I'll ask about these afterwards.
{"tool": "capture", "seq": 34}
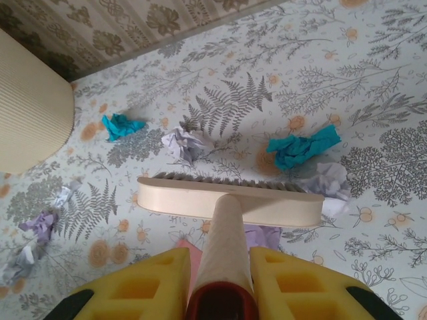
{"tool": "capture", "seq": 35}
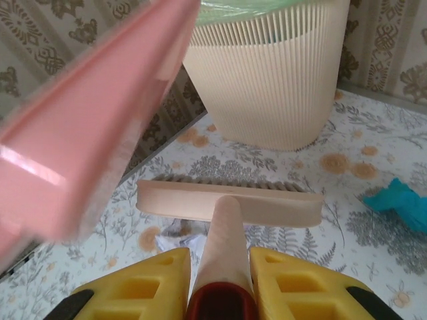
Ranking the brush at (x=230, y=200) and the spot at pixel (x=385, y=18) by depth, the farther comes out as the spot at pixel (x=385, y=18).
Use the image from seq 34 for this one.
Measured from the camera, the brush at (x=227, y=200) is 18.7 centimetres away.
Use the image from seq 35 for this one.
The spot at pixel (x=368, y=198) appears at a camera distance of 34.1 centimetres.
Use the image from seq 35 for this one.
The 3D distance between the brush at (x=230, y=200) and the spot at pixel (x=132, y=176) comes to 35.9 centimetres.
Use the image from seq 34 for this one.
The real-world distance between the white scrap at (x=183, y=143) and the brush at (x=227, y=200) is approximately 18.6 centimetres.
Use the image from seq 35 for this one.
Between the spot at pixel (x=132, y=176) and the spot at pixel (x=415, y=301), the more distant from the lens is the spot at pixel (x=132, y=176).
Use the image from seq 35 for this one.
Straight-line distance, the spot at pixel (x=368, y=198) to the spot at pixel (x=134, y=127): 33.8 centimetres.
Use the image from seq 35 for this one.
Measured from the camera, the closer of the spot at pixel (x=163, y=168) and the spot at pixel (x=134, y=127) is the spot at pixel (x=134, y=127).
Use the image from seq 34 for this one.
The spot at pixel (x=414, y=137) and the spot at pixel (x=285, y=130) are 13.8 centimetres apart.
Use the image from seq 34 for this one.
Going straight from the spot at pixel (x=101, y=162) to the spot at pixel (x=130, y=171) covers 7.2 centimetres.
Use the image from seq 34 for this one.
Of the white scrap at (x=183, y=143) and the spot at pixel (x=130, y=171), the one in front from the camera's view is the white scrap at (x=183, y=143).
